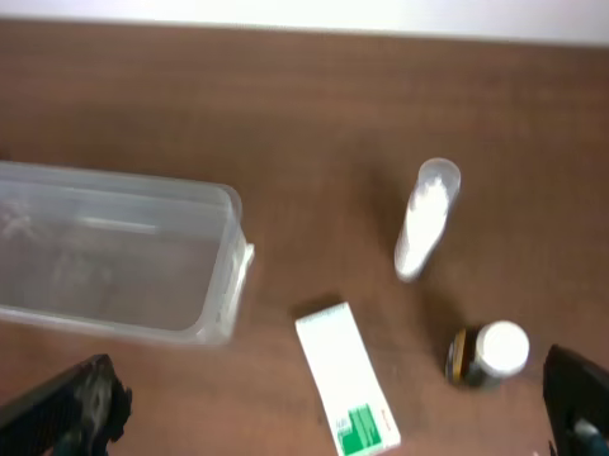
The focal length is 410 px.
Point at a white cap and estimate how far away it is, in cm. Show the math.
Pixel: (501, 343)
Opposite edges: (502, 321), (502, 376)
Apparent size = 376 − 321 = 55 px
Real size ≈ 3.6 cm
Distance from the camera = focal length × real size / apparent size = 410 × 3.6 / 55 = 26.8 cm
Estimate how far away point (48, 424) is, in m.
0.072
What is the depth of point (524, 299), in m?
0.388
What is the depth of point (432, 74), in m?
0.517
